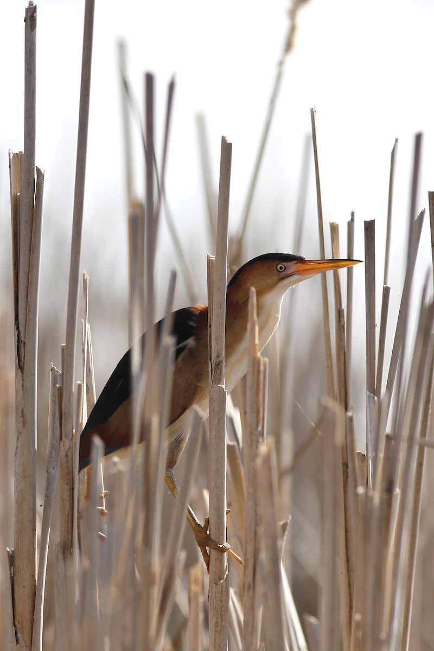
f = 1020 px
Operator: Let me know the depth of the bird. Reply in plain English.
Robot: The bird lies at roughly 697 millimeters from the camera.
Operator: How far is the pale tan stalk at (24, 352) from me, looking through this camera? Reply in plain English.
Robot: Looking through the camera, the pale tan stalk at (24, 352) is about 535 millimeters away.
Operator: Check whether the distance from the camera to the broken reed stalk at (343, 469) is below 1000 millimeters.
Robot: yes
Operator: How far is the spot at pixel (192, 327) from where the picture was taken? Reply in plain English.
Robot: The spot at pixel (192, 327) has a depth from the camera of 716 millimeters.
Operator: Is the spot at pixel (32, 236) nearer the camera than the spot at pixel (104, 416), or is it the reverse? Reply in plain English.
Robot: Weighing the spot at pixel (32, 236) against the spot at pixel (104, 416) for camera distance, the nearer is the spot at pixel (32, 236).
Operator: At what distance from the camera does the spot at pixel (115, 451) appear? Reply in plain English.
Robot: Looking through the camera, the spot at pixel (115, 451) is about 698 millimeters away.
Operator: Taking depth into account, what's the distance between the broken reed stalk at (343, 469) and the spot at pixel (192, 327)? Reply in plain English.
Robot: Measured point to point, the broken reed stalk at (343, 469) and the spot at pixel (192, 327) are 194 millimeters apart.
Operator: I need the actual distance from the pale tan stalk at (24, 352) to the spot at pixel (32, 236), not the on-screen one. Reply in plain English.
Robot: The straight-line distance between the pale tan stalk at (24, 352) and the spot at pixel (32, 236) is 61 millimeters.
